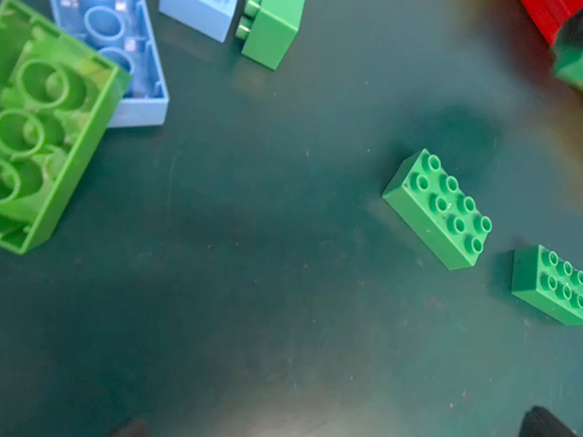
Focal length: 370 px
Suppose the green lego seen at x=39, y=93 stays put and the green brick seen at x=425, y=195 gets nudged away from it. Seen from the camera, does the green brick seen at x=425, y=195 slide right or left?
Right
A laser rangefinder at the camera fires one pulse that strikes both the green brick seen at x=425, y=195 and the green lego seen at x=39, y=93. Does the reflection off the green brick seen at x=425, y=195 come back earlier?
No
Which direction, right or left from the camera's perspective, does the green lego seen at x=39, y=93 travel if someone pushes it directly toward the green brick seen at x=425, y=195?
Right
With equal real widths, which would appear narrower in the image: the green brick seen at x=425, y=195 or the green lego seen at x=39, y=93?
The green brick
